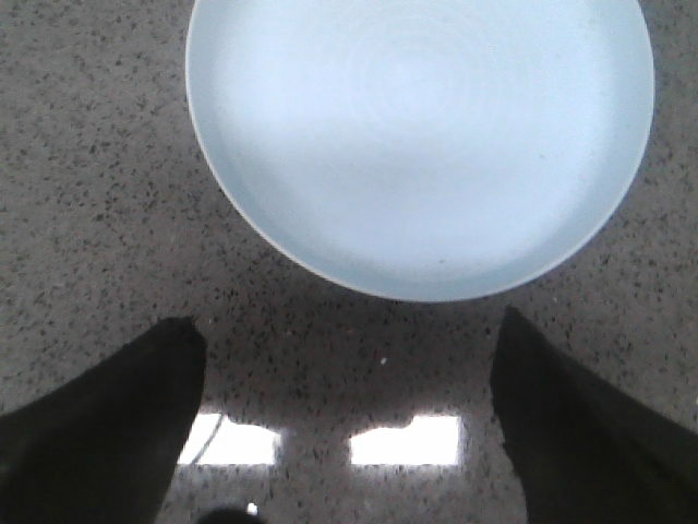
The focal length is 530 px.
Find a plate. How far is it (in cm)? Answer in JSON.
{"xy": [428, 150], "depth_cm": 22.7}
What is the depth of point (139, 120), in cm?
22.6
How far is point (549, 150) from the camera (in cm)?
23.0
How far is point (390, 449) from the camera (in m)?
0.206
